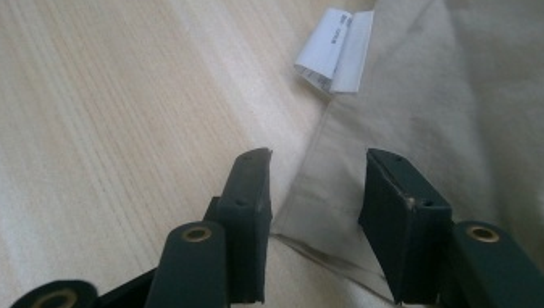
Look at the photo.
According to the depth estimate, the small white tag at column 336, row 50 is thirteen centimetres from the camera.
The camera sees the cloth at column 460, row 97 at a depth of ten centimetres.
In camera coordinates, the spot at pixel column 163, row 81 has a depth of thirteen centimetres.
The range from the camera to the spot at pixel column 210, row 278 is five centimetres.
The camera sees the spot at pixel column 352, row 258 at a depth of eleven centimetres.
